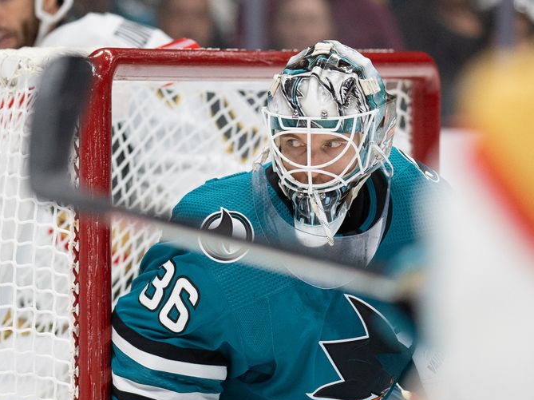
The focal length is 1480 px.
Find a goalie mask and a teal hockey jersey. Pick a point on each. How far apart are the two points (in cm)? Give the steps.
Goalie mask: pixel (327, 135), depth ≈ 247.2 cm
Teal hockey jersey: pixel (260, 323), depth ≈ 252.4 cm
Gap in the image plane ≈ 33.9 cm
Depth gap = 252.4 − 247.2 = 5.2 cm
Total distance = √(gap in the image plane² + depth gap²) = √(33.9² + 5.2²) = 34.3 cm
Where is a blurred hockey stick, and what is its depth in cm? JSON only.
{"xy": [61, 190], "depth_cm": 192.5}
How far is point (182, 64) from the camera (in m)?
2.853
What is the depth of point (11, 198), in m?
2.677
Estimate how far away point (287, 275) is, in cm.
252.1
